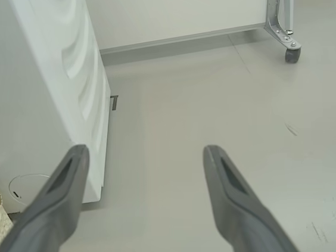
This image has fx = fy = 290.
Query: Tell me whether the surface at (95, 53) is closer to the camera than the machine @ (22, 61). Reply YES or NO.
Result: NO
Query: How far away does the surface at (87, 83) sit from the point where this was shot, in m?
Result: 0.635
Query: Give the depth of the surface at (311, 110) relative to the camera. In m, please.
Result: 0.749
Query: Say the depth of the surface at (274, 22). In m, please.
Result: 1.024
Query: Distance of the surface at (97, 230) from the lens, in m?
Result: 0.545
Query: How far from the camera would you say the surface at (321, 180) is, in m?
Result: 0.582
